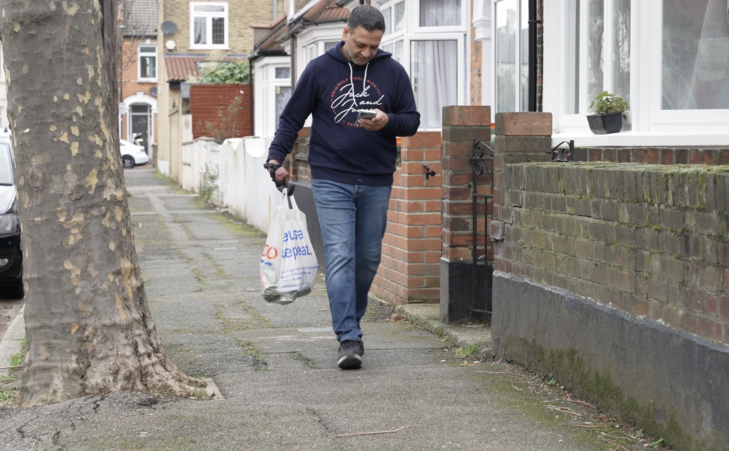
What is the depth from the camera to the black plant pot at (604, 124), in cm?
625.8
